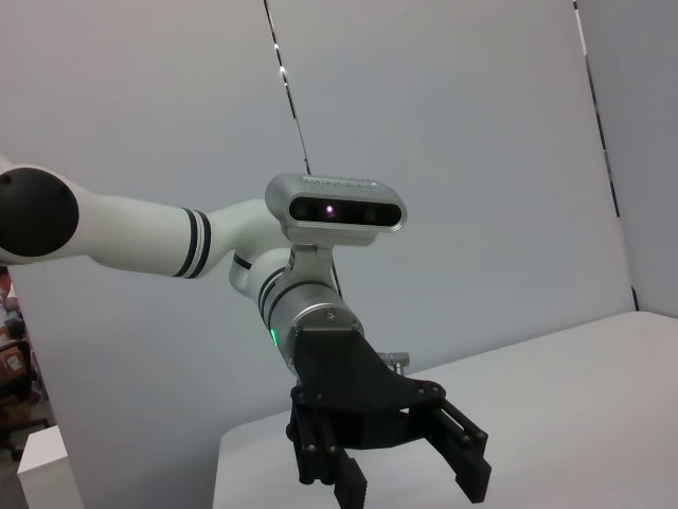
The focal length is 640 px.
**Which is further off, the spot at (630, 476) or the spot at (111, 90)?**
spot at (111, 90)

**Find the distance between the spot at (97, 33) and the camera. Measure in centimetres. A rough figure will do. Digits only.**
79

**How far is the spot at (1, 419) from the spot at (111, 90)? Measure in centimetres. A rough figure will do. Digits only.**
249

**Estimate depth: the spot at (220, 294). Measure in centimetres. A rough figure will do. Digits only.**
84

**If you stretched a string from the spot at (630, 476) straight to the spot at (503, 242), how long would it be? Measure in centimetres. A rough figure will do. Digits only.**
43

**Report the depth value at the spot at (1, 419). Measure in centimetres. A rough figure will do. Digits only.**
279

